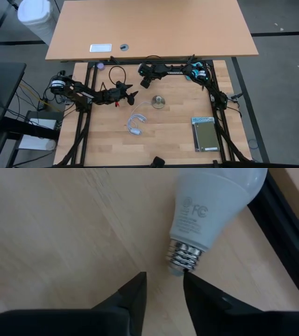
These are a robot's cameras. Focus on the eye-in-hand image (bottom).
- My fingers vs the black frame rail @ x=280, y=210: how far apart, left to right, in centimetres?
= right 11.4
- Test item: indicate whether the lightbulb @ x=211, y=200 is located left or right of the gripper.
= right
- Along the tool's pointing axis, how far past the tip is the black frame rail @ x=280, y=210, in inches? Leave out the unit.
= 2.1
